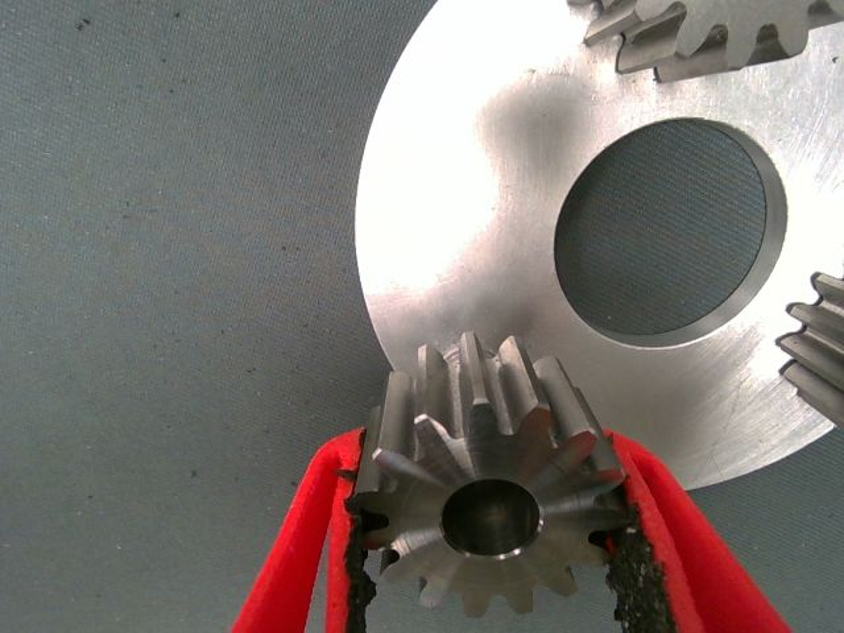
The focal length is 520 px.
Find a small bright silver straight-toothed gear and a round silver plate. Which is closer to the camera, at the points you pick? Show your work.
Small bright silver straight-toothed gear: at (491, 474), depth ≈ 7.5 cm
Round silver plate: at (499, 106), depth ≈ 10.3 cm
Compare the depths: 7.5 < 10.3
Answer: small bright silver straight-toothed gear
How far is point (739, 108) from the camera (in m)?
0.10
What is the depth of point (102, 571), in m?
0.15
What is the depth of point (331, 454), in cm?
8.4
